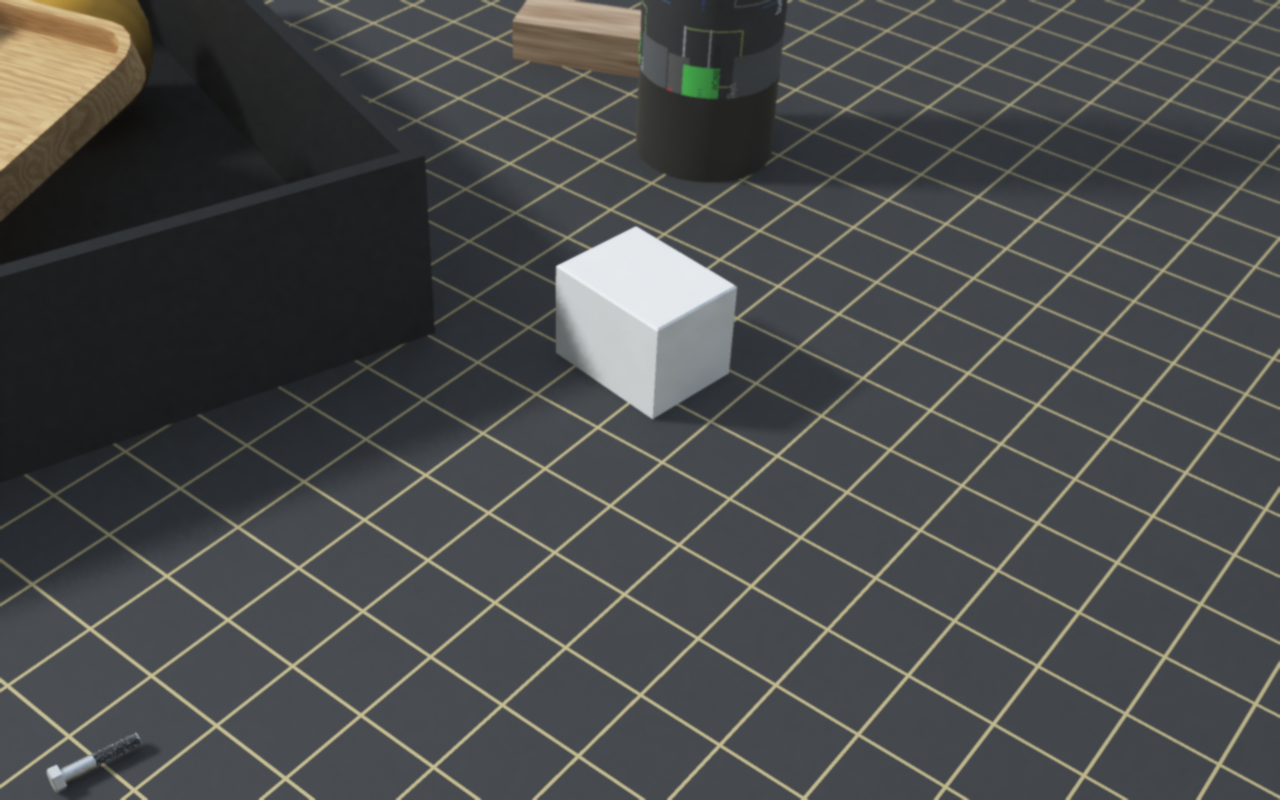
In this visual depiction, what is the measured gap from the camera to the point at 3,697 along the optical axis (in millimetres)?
431

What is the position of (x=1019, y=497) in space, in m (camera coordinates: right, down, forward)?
(0.126, 0.032, 0.511)

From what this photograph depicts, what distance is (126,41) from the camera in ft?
1.86

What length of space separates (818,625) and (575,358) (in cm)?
14.4

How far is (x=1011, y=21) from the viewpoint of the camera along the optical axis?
2.599 feet

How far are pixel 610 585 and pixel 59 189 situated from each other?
310 mm

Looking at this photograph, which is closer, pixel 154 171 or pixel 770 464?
pixel 770 464

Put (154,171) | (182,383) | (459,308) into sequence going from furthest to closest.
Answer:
(154,171), (459,308), (182,383)

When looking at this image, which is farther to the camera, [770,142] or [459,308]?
[770,142]

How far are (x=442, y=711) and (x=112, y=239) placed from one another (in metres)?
0.18

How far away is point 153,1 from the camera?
71.7 cm

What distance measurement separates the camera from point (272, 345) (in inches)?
20.83

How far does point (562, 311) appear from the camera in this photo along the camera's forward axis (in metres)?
0.55

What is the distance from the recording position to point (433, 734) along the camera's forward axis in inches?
16.80

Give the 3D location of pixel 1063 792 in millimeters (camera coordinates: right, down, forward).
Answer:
(115, 107, 420)

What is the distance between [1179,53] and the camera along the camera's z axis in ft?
2.53

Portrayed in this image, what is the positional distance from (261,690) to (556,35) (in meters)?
0.39
